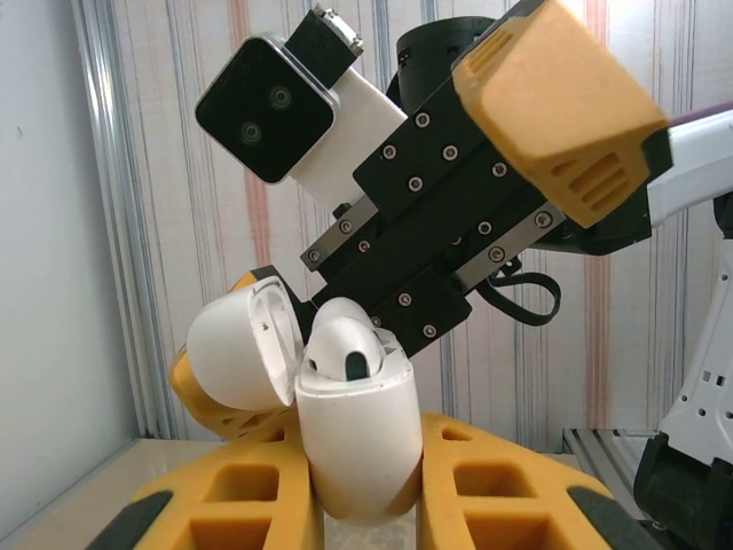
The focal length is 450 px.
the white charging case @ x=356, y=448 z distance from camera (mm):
66
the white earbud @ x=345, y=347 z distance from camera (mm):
70
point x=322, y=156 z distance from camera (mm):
187
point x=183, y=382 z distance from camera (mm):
116
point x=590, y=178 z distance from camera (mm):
91
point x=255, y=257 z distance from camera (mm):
760
